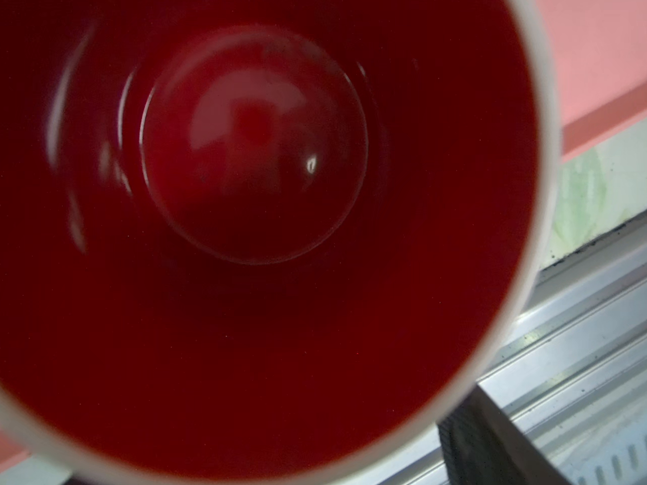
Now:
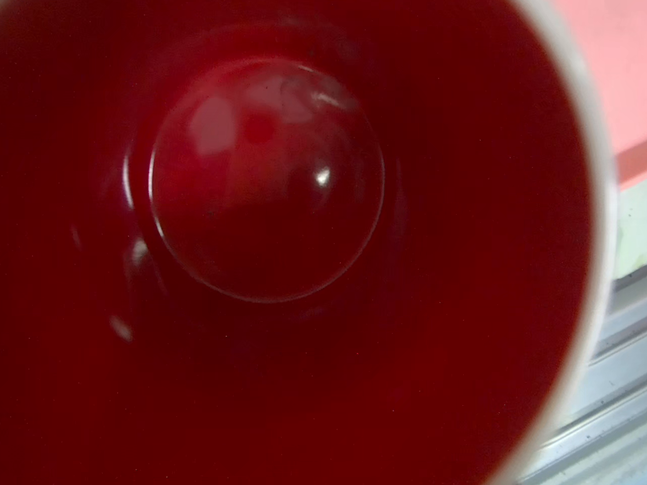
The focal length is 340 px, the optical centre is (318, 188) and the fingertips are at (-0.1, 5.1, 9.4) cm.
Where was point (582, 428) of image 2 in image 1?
[576, 383]
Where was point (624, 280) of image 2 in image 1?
[611, 235]
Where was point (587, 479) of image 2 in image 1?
[584, 431]
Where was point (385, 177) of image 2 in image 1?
[368, 146]
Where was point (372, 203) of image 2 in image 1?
[357, 168]
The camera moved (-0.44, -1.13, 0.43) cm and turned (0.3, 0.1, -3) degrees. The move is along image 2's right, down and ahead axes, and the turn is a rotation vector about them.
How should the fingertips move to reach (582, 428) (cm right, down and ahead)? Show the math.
In image 1: (576, 383)
Lens distortion: small, but non-square pixels can throw off triangulation
Depth by eye ≈ 16.9 cm
Right of the camera ≈ 13.2 cm
Down from the camera ≈ 11.2 cm
From the fingertips = (right, down, depth) - fingertips = (13.2, 11.2, 16.9) - (-0.1, 5.1, 9.4) = (13.3, 6.1, 7.5) cm
Between the fingers? no
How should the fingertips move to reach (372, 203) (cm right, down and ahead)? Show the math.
In image 1: (357, 168)
Lens distortion: small
Without the rotation = (357, 168) rotated by (-0.3, -0.1, 3) degrees = (357, 172)
Disparity in y = 172 - 203 = -31 px
Pixels from centre = 172 - 188 = -16 px
Depth = (focal length · move down - pixels from centre · move ahead) / disparity = (340 · (-1.13) - (-16) · 0.43) / (-31) = (-384.2 - (-6.88)) / (-31) = -377.32 / (-31) = 12.2 cm
Right of the camera = (x - centre x) · depth / focal length = (372 - 318) · 12.2 / 340 = 1.9 cm
Down from the camera = (y - centre y) · depth / focal length = (203 - 188) · 12.2 / 340 = 0.5 cm
From the fingertips = (right, down, depth) - fingertips = (1.9, 0.5, 12.2) - (-0.1, 5.1, 9.4) = (2.0, -4.6, 2.8) cm
Between the fingers? no
